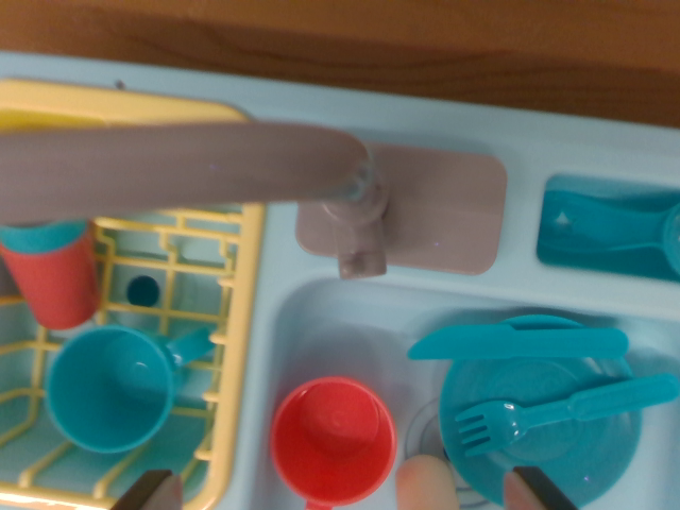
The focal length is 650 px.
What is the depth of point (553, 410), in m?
0.33
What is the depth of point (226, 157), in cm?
12.9
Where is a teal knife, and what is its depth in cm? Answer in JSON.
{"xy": [485, 340], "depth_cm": 32.4}
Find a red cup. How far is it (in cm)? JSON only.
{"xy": [334, 430], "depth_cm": 34.1}
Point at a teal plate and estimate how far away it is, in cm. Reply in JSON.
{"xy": [584, 456], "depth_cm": 32.7}
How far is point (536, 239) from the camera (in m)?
0.28
